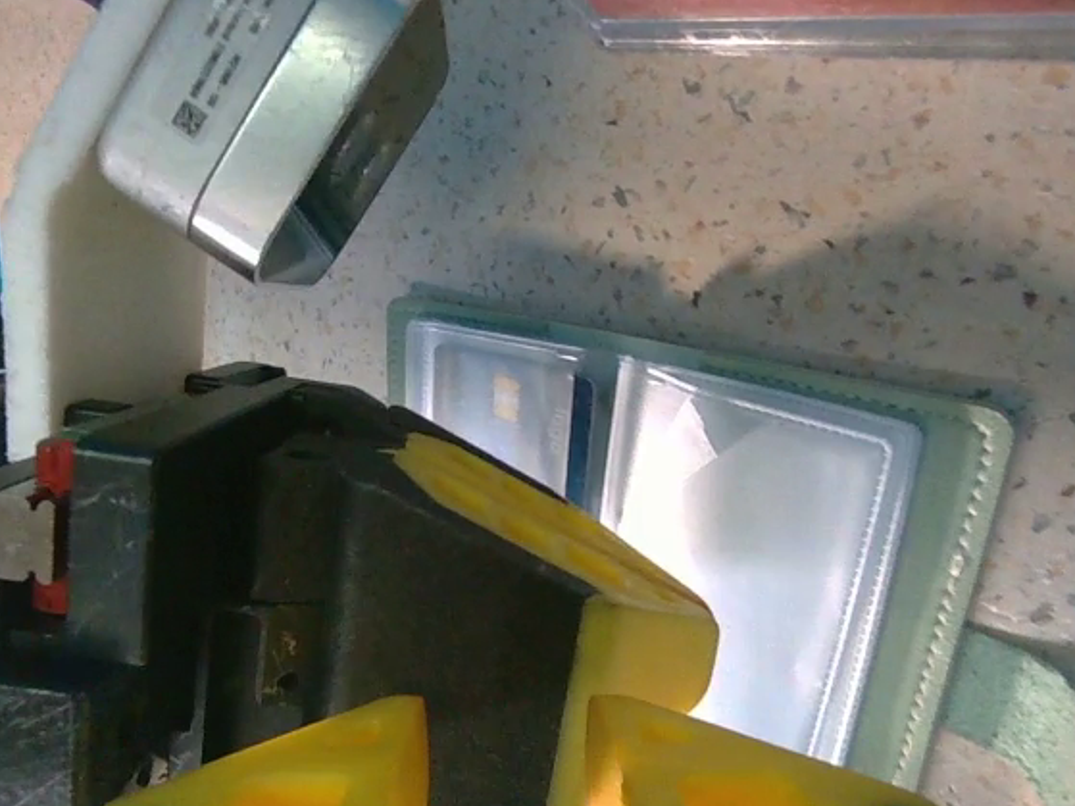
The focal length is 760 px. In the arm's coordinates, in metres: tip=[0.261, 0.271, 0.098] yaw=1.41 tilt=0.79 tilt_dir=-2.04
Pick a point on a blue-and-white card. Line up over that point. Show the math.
Blue-and-white card: pixel (522, 410)
Going straight down, the gripper lands at: (559, 700)
Error right in the picture: about -0.069 m
Error up in the picture: about 0.021 m
Picture right, in the arm's axes = (cos(yaw), sin(yaw)) = (cos(1.41), sin(1.41)) = (0.160, 0.987)
Picture up, in the arm's axes = (-sin(yaw), cos(yaw)) = (-0.987, 0.160)
Move = error right * picture right + error up * picture up = -0.069 * (0.160, 0.987) + 0.021 * (-0.987, 0.160) = (-0.032, -0.065) m
Target = tip + move = (0.261, 0.271) + (-0.032, -0.065) = (0.229, 0.206) m
Distance to move = sqrt((-0.032)^2 + (-0.065)^2) = 0.072 m
Already lined up (within 0.02 m)? 0.072 >= 0.02, so no
